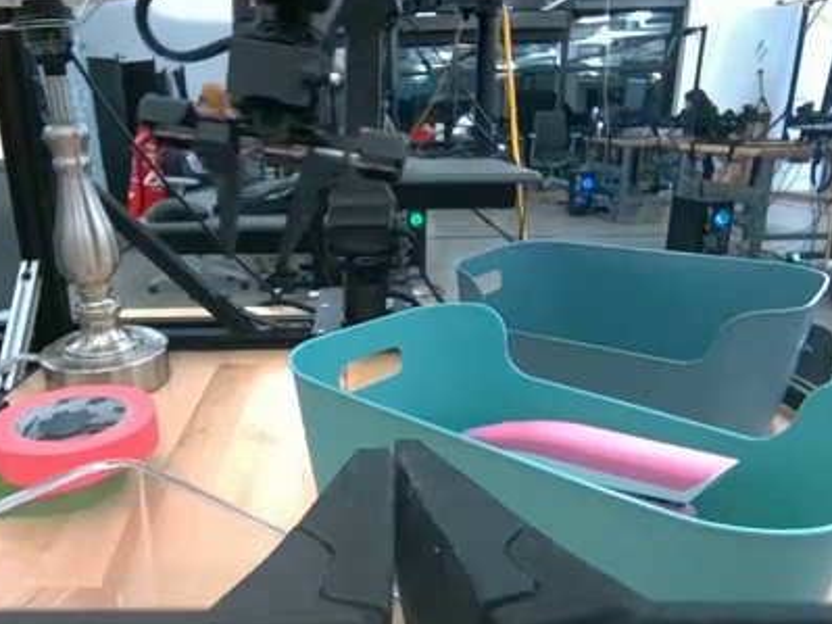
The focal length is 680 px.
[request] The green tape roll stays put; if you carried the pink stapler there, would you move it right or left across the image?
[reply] left
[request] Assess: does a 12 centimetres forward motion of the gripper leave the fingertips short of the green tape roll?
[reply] Yes
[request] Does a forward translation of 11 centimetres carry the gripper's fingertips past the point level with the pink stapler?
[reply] No
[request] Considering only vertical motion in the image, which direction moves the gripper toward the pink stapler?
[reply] down
